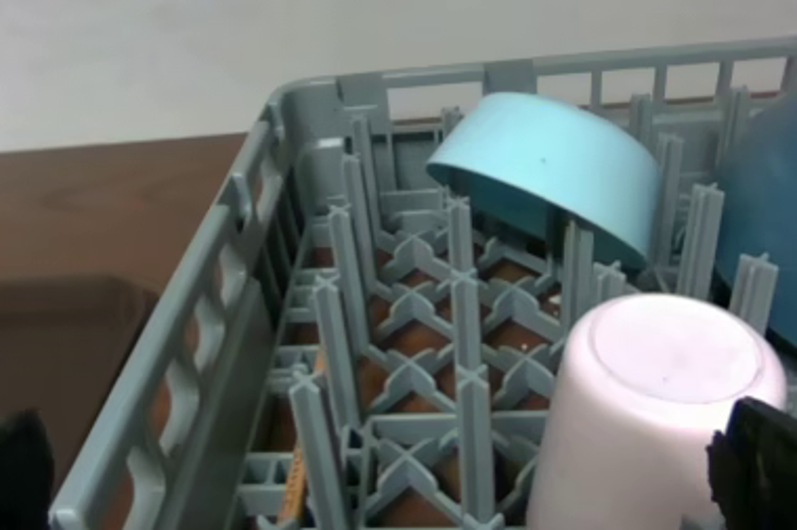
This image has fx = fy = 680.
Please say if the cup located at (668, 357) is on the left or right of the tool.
Right.
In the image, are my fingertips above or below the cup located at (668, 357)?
Below.
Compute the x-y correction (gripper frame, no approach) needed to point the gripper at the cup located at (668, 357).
Right by 8.1 cm and down by 4.2 cm.
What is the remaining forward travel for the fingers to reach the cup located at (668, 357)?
8.2 cm.
